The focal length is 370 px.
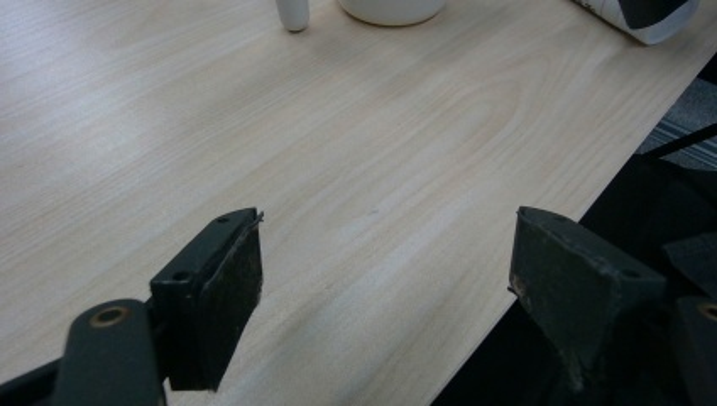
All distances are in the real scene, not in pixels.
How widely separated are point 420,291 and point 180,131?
0.428 ft

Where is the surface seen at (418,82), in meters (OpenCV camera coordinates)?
(0.030, -0.061, 0.186)

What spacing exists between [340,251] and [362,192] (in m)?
0.028

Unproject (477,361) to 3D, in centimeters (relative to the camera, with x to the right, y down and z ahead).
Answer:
(3.6, 4.8, 11.1)

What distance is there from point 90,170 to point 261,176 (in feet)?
0.251

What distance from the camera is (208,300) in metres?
0.066

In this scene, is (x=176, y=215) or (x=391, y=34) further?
(x=391, y=34)

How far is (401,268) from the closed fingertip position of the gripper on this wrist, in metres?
0.023

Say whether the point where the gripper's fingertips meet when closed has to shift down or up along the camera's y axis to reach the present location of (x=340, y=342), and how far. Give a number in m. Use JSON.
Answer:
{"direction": "down", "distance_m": 0.037}

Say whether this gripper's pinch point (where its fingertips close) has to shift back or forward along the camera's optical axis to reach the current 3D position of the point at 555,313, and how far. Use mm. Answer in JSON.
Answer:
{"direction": "back", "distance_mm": 35}

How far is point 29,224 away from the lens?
0.144 m

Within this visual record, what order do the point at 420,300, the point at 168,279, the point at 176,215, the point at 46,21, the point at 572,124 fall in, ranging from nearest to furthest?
the point at 168,279 → the point at 420,300 → the point at 176,215 → the point at 572,124 → the point at 46,21

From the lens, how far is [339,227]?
140mm

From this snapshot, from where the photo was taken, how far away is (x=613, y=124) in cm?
16.6

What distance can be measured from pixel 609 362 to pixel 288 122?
14.7 cm

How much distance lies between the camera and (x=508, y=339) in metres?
0.115

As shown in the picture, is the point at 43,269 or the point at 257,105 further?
the point at 257,105

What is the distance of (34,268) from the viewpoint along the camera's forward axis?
13.4 centimetres

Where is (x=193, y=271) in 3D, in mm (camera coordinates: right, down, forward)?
(-29, 12, 65)

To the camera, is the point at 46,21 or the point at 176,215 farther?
the point at 46,21

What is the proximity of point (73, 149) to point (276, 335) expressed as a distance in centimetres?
13.2

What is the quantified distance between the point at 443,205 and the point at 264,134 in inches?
3.40

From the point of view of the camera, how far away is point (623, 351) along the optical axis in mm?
65

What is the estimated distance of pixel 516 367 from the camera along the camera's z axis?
0.360 feet

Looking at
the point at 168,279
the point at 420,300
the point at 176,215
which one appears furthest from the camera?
the point at 176,215

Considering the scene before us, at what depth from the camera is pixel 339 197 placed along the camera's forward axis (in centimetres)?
14.7

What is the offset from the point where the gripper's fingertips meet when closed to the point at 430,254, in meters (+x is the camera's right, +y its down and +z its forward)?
(0.016, 0.011, 0.019)
